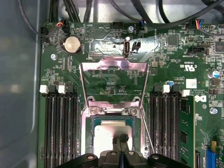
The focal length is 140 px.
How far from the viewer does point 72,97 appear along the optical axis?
16.4 centimetres

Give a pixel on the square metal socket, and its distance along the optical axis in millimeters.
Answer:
[86, 139], 166 millimeters

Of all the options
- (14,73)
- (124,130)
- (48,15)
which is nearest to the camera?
(14,73)

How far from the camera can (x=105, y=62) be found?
118 millimetres

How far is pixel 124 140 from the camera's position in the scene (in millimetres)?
143

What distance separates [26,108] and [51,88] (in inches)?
1.35

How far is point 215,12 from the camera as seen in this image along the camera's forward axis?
7.24 inches

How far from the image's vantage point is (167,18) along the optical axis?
0.187m

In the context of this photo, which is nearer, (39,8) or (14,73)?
(14,73)

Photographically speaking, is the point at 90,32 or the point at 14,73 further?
the point at 90,32

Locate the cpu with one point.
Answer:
(104, 134)

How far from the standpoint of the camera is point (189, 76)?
0.558 feet

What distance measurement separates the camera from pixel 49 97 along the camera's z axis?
16.5 centimetres

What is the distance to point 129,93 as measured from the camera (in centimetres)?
17.0

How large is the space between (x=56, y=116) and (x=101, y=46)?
10.1cm

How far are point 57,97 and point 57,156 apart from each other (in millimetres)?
71

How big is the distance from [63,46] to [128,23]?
0.084 meters

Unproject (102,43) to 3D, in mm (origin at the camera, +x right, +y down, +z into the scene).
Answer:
(-11, -53, 173)

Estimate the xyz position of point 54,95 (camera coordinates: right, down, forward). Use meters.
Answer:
(-0.065, 0.011, 0.159)

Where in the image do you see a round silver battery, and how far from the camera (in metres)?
(72,44), 0.167 metres
